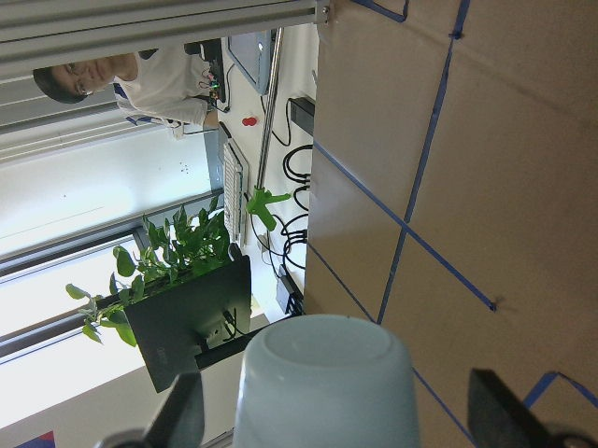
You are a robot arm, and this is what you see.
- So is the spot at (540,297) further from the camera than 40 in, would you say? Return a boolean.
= false
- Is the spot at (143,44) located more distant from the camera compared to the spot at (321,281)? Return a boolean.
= false
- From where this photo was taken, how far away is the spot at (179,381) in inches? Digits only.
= 5
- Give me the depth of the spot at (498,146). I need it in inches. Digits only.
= 17
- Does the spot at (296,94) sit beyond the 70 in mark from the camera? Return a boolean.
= false
